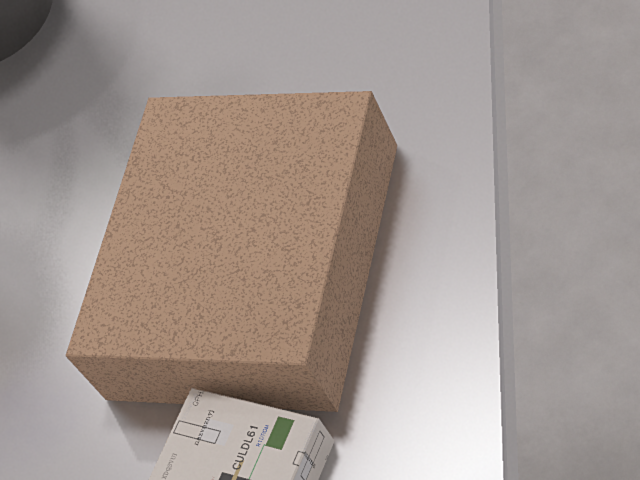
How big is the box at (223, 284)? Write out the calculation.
True span ≈ 17.3 cm
Edges: (200, 389), (266, 94)
Span in the image = √((266 − 200)² + (389 − 94)²) = 302 px
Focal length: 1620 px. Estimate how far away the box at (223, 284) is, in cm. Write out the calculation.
Distance from the camera = focal length × true span ÷ span in the image = 1620 × 17.3 ÷ 302 = 92.8 cm
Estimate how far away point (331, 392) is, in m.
0.83
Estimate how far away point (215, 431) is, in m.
0.83
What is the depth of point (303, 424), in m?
0.81
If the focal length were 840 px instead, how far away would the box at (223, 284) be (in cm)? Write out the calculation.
Distance from the camera = focal length × true span ÷ span in the image = 840 × 17.3 ÷ 302 = 48.1 cm
